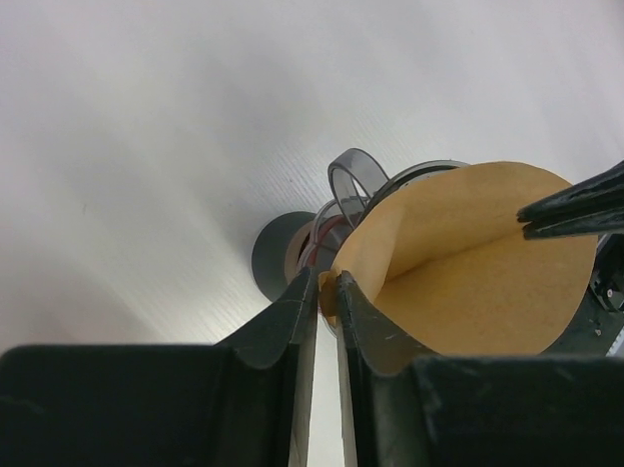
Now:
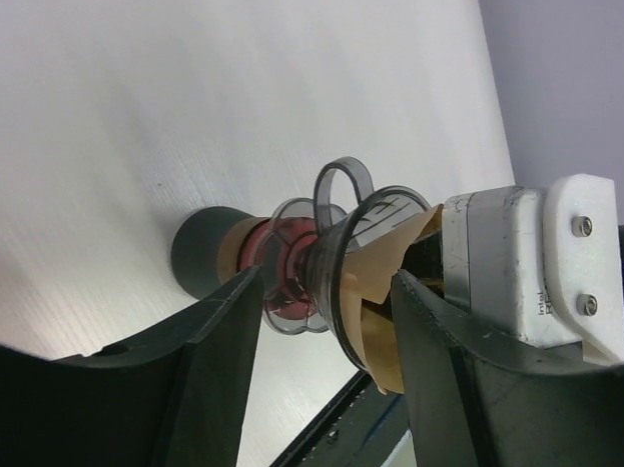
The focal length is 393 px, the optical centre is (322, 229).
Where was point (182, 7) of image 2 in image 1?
[214, 26]
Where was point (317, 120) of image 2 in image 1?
[381, 95]
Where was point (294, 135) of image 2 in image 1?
[359, 118]
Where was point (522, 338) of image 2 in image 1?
moved
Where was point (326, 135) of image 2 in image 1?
[395, 108]
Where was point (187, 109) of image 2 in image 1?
[241, 125]
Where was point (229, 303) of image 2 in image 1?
on the gripper
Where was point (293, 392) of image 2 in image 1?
hidden
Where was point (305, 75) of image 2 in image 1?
[358, 50]
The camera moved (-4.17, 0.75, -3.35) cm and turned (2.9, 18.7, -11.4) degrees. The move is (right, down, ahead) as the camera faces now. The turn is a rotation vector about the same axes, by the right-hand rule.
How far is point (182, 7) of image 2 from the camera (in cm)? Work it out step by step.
Same point in image 1: (214, 26)
Lens distortion: small
Without the rotation = (214, 26) rotated by (-2.9, -18.7, 11.4) degrees = (112, -8)
Shift in x = 112 - 182 = -70 px
Pixels from centre = 112 - 322 = -210 px
Depth = (focal length * move right - pixels from centre * move ahead) / shift = (393 * (-4.17) - (-210) * (-3.35)) / (-70) = (-1638.81 - 703.5) / (-70) = -2342.31 / (-70) = 33.5 cm
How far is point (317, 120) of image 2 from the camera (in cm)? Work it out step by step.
Same point in image 1: (381, 95)
Lens distortion: small
Without the rotation = (381, 95) rotated by (-2.9, -18.7, 11.4) degrees = (276, 119)
Shift in x = 276 - 317 = -41 px
Pixels from centre = 276 - 322 = -46 px
Depth = (focal length * move right - pixels from centre * move ahead) / shift = (393 * (-4.17) - (-46) * (-3.35)) / (-41) = (-1638.81 - 154.1) / (-41) = -1792.91 / (-41) = 43.7 cm
